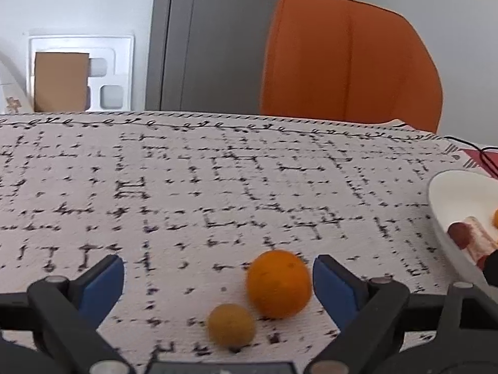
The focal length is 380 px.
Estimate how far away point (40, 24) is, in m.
1.38
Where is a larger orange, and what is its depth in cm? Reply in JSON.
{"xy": [278, 277], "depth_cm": 20.7}
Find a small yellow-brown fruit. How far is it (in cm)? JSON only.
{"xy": [230, 325], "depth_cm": 19.2}
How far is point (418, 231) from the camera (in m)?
0.31
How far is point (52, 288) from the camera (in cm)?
8.7
